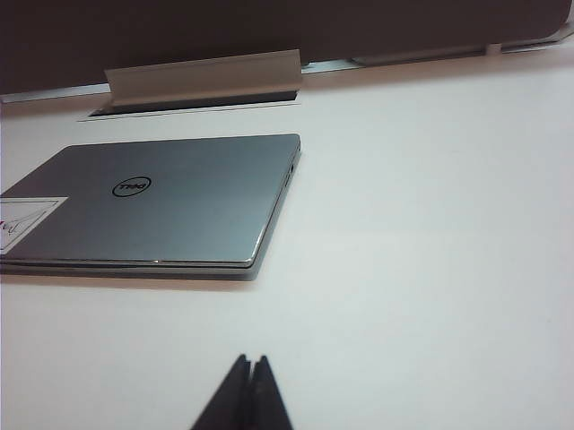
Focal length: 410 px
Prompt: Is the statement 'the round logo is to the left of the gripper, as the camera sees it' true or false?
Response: True.

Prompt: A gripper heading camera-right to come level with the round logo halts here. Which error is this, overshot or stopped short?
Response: Overshot.

